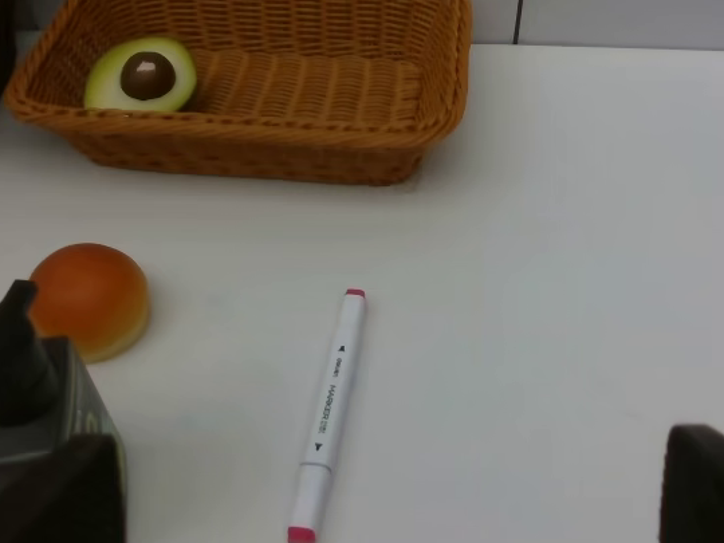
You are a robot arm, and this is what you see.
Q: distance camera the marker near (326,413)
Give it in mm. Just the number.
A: 423
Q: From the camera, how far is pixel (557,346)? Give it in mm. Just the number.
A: 462
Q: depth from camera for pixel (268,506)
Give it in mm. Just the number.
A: 403
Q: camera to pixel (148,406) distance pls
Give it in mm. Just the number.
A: 443
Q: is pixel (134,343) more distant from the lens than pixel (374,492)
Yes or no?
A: yes
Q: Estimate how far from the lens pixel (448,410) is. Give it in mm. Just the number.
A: 436
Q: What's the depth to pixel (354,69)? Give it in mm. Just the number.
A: 645
